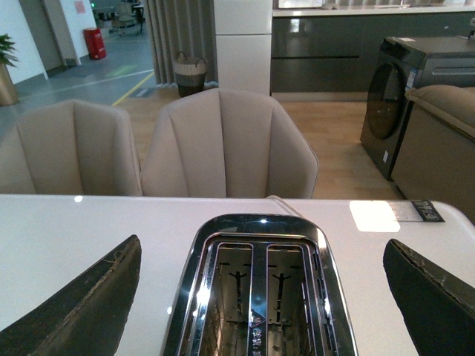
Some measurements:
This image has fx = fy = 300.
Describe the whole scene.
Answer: A shiny black object with chrome edges and two openings sits on a pale surface, between two dark gripper fingers. Beige padded seats stand behind it. Further back are cabinets, a wooden floor and a dark appliance on the right.
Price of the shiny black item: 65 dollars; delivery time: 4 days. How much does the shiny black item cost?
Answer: The shiny black item costs 65 dollars.
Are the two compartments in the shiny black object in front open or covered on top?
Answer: Open
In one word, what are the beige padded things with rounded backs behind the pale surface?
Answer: Chairs
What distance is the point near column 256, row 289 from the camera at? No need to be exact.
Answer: 27 centimeters
